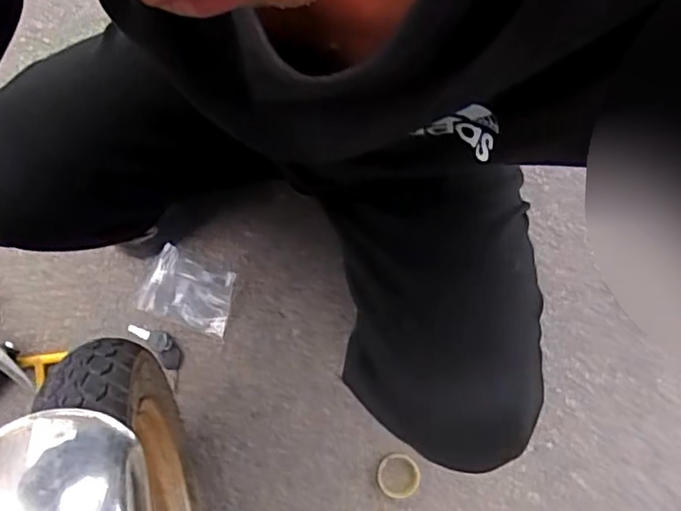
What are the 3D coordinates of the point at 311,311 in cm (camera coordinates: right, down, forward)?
(-3.9, 7.5, 83.3)

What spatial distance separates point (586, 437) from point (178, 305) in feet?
1.88

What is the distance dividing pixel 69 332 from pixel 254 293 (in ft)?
0.84

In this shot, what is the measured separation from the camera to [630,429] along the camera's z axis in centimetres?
83.4

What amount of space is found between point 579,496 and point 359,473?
0.934 feet

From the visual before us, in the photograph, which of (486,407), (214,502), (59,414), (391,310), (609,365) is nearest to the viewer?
(59,414)

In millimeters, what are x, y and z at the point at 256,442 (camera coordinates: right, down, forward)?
(-110, 244, 800)

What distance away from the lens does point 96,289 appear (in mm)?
819

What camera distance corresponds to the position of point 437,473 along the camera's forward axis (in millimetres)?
803

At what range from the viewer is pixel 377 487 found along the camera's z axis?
80.1 centimetres

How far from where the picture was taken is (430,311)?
1.598 ft

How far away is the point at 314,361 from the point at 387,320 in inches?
12.94

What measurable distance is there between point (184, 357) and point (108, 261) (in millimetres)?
169

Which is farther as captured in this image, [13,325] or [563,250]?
[563,250]

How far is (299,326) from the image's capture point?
832mm

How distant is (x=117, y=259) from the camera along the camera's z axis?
834mm

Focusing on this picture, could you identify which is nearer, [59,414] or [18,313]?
[59,414]

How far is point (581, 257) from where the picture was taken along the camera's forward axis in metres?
0.88

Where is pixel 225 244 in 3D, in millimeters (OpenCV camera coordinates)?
(-162, -16, 855)

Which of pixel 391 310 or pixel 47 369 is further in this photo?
pixel 47 369

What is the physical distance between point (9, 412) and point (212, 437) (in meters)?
0.26

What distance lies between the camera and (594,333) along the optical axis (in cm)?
86.7

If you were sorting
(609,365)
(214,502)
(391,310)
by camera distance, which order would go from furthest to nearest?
1. (609,365)
2. (214,502)
3. (391,310)
